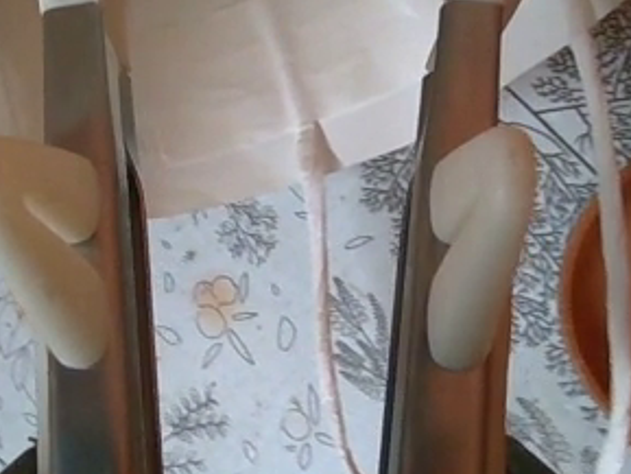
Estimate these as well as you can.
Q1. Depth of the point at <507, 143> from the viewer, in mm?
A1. 77 mm

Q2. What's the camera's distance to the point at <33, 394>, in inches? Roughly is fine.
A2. 10 in

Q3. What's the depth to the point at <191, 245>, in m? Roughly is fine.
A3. 0.24 m

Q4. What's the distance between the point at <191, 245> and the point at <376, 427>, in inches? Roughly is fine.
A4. 3 in

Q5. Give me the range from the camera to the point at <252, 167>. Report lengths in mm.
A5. 230 mm

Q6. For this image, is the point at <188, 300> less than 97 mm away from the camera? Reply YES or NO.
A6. NO

